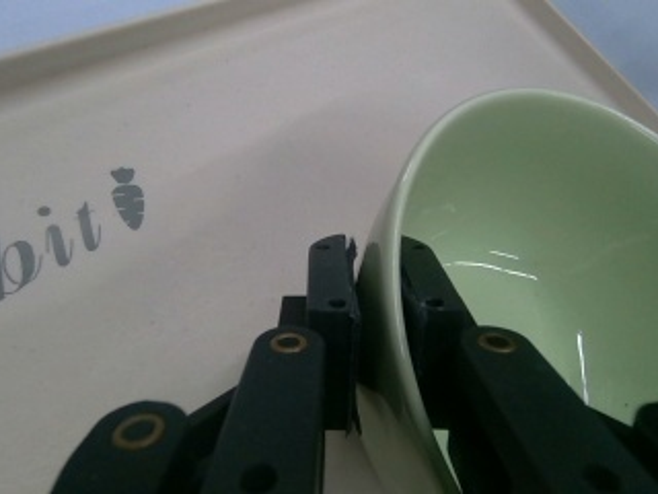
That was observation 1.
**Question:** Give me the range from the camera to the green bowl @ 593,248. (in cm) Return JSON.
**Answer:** {"result_cm": 13.2}

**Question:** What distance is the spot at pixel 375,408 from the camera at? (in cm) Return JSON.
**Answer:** {"result_cm": 8.1}

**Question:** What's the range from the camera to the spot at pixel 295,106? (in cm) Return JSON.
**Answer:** {"result_cm": 16.3}

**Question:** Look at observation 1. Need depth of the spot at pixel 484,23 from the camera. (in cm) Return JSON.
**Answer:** {"result_cm": 23.7}

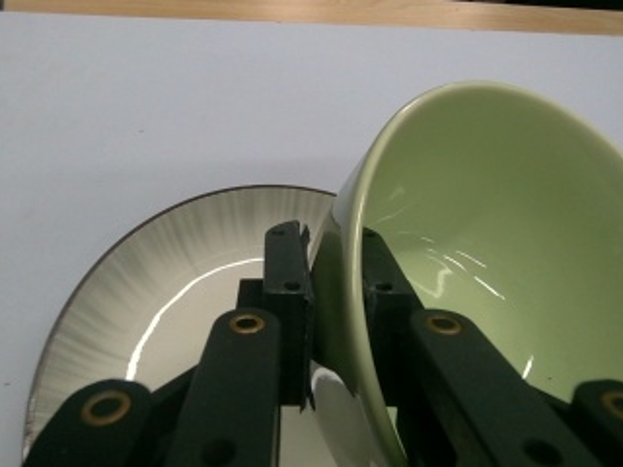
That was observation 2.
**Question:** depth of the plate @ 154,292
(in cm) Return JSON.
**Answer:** {"result_cm": 17.0}

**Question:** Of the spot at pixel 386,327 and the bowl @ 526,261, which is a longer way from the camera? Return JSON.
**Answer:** {"result": "bowl @ 526,261"}

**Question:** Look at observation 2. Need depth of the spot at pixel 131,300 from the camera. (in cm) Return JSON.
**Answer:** {"result_cm": 16.2}

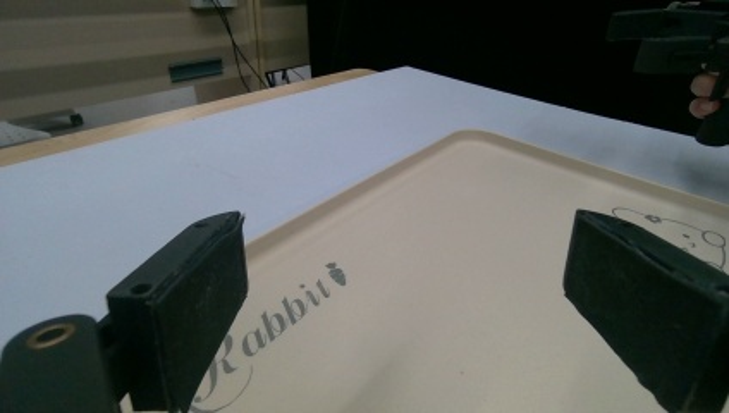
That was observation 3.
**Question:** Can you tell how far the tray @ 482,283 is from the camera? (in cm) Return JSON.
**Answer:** {"result_cm": 21.5}

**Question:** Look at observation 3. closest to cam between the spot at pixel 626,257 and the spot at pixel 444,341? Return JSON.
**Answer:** {"result": "spot at pixel 626,257"}

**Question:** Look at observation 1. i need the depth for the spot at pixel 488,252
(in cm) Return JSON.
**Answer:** {"result_cm": 14.3}

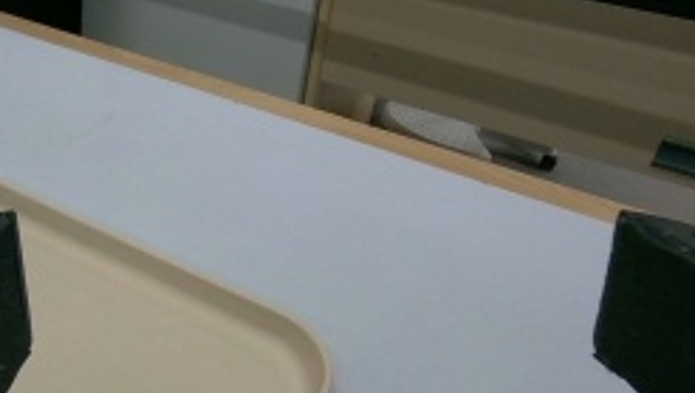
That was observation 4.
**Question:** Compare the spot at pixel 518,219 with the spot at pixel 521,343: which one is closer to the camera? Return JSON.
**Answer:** {"result": "spot at pixel 521,343"}

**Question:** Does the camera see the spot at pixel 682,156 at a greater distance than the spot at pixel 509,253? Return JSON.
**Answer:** {"result": true}

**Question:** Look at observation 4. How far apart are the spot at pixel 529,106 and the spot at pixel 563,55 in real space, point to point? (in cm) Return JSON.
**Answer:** {"result_cm": 12.1}

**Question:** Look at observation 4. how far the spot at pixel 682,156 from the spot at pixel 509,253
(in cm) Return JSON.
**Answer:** {"result_cm": 108.5}

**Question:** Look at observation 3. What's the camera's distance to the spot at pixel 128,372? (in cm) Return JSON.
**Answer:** {"result_cm": 6.1}

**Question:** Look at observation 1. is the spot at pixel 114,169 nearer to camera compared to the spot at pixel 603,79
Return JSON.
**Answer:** {"result": true}

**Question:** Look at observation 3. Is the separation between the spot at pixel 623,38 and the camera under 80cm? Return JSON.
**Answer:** {"result": true}

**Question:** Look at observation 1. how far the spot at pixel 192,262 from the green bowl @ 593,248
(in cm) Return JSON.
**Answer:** {"result_cm": 11.6}

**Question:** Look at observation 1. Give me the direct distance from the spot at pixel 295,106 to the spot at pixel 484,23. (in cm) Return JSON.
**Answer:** {"result_cm": 13.8}

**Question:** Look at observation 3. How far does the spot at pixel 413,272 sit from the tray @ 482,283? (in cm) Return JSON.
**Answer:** {"result_cm": 4.0}

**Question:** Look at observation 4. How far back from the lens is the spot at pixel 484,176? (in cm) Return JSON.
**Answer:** {"result_cm": 46.1}

